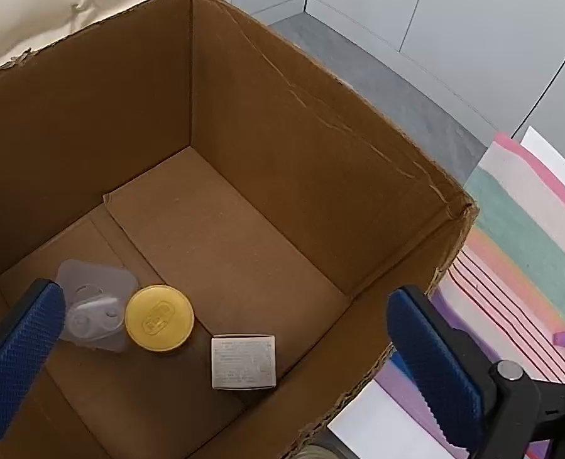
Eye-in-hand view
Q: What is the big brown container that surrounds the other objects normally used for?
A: Shipping or storing goods
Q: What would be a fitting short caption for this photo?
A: Three small items in a box
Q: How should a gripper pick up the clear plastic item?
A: Gently, to avoid crushing it
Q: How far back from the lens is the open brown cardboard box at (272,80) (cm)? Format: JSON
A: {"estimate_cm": 28.0}
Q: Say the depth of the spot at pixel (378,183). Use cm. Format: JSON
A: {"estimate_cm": 27.0}
